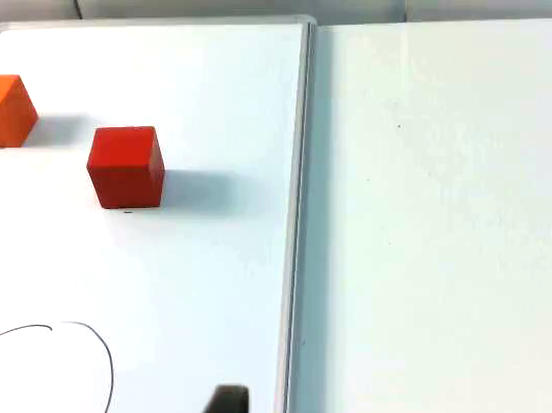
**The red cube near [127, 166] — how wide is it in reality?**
~2.6 inches

